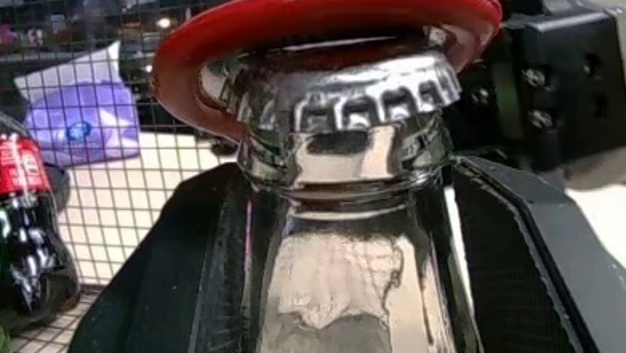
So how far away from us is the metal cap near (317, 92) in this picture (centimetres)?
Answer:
7.5 centimeters
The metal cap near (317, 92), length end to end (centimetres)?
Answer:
3.0 centimeters
